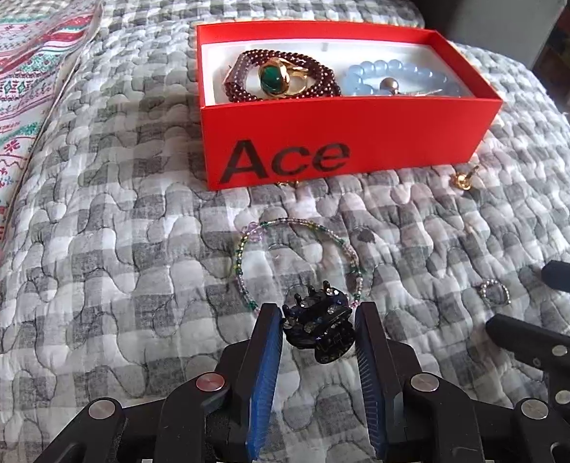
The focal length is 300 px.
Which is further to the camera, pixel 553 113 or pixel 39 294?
pixel 553 113

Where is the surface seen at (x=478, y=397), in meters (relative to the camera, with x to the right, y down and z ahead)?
(0.089, 0.081, 0.139)

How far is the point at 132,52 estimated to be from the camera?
274 mm

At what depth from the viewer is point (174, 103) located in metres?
0.237

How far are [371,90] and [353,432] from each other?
0.179 meters

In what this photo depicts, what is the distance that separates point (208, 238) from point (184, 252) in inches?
0.57

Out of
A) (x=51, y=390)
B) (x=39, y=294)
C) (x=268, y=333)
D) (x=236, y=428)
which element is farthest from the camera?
(x=39, y=294)

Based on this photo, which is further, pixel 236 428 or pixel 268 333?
pixel 268 333

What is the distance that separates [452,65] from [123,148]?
234 millimetres

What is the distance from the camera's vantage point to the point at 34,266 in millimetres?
162

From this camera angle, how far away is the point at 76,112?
0.232m

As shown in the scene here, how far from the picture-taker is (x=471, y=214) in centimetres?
20.3

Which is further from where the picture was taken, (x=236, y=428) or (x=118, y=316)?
(x=118, y=316)

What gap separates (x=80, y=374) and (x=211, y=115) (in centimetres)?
13.1

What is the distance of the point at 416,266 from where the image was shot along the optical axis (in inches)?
7.03

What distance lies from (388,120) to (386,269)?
7.9cm

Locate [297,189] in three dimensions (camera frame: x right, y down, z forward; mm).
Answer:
(7, -24, 205)

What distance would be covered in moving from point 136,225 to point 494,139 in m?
0.266

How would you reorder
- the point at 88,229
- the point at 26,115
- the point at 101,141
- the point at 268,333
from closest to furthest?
the point at 268,333, the point at 88,229, the point at 101,141, the point at 26,115

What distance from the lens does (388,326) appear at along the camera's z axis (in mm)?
160

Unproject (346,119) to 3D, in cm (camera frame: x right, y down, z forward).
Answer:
(3.0, -5.7, 17.4)

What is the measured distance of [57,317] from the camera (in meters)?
0.146

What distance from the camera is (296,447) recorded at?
125mm
